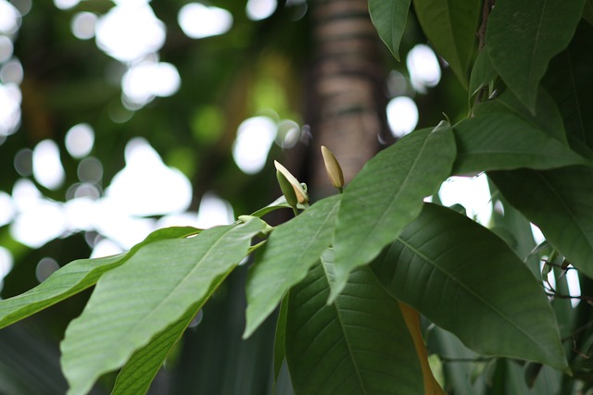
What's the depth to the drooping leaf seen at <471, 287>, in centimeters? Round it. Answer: ~72 cm
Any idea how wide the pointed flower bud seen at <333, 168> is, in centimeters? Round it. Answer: ~1 cm
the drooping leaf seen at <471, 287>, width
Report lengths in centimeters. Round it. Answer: ~7 cm
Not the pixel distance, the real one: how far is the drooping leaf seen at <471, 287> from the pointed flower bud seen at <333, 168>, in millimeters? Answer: ~171 mm
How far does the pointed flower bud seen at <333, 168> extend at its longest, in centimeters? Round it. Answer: ~4 cm
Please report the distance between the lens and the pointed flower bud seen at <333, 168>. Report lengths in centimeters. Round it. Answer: ~85 cm
